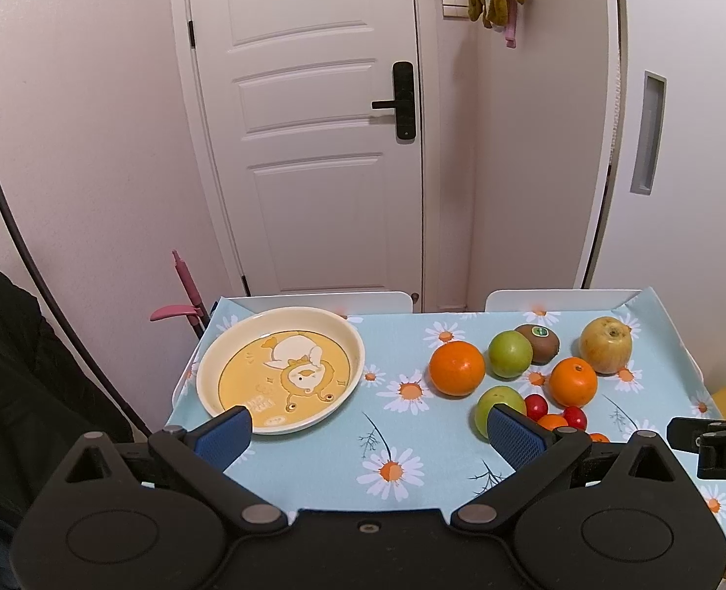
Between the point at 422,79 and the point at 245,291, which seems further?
the point at 245,291

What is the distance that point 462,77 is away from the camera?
3.442ft

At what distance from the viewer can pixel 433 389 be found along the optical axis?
404 mm

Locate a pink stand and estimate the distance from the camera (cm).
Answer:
(185, 277), 61.3 cm

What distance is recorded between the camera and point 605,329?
0.376m

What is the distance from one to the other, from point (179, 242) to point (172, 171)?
0.828ft

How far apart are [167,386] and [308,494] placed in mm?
941

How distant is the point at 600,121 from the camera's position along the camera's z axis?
1.332 ft

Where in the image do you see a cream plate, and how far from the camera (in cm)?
(205, 359), 42.2 cm

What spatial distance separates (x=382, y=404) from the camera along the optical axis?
394 millimetres

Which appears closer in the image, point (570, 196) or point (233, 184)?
point (570, 196)

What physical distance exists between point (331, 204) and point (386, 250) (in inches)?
11.35

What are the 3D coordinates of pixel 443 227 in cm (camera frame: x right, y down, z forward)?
(31.1, -26.7, 138.2)

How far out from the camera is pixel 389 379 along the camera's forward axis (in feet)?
1.387

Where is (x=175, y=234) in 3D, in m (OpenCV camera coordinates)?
(-0.644, -0.219, 1.134)

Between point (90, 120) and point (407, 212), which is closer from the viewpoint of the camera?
point (90, 120)

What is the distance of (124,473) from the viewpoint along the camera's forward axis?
0.212ft

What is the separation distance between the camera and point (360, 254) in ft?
4.852

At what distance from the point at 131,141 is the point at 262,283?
87.7 cm
